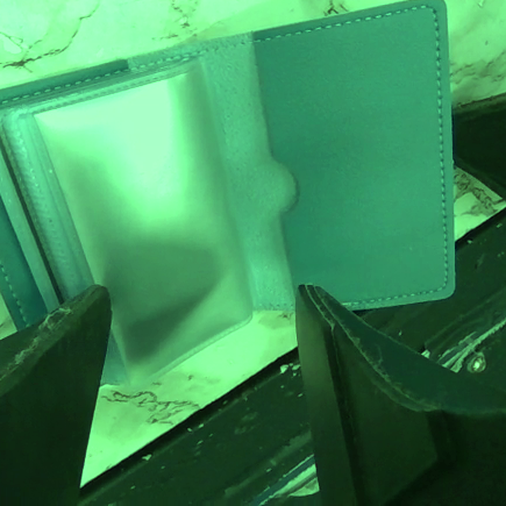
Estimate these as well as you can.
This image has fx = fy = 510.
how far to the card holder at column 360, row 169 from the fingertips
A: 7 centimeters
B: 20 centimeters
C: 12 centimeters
A
